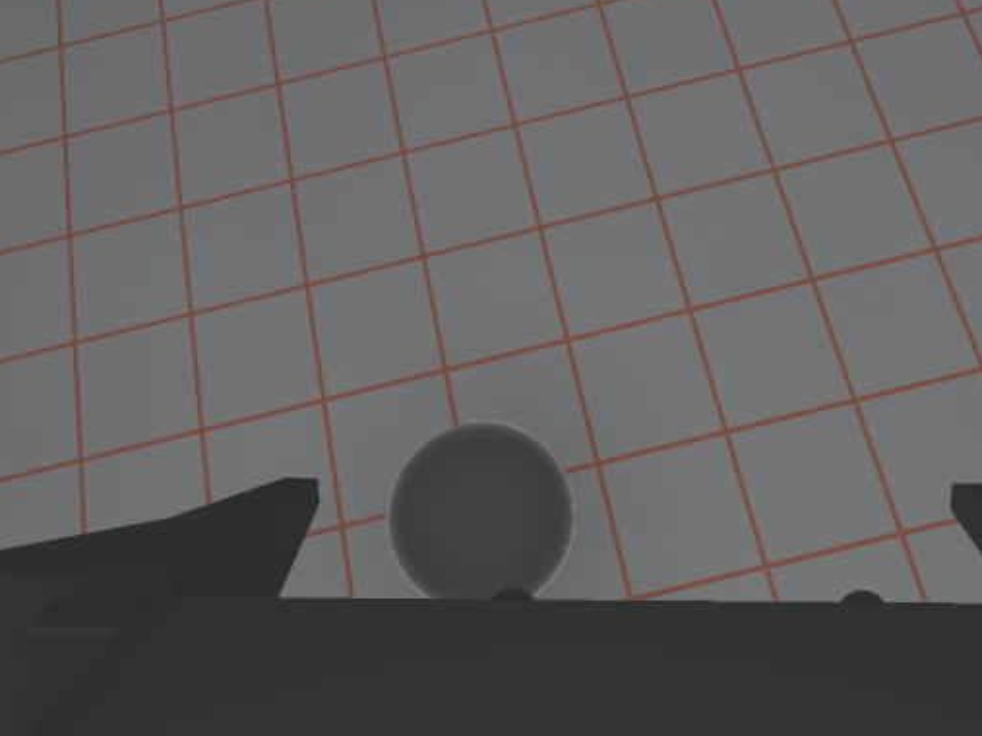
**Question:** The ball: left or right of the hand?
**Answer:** left

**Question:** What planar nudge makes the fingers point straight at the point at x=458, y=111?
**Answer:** 4.2 cm to the left, then 6.5 cm up

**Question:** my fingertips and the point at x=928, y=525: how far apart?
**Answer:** 10.5 cm

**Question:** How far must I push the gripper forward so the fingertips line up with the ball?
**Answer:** 3.3 cm

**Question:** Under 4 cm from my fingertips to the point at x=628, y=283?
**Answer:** no

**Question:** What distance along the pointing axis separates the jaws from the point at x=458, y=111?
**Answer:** 12.9 cm

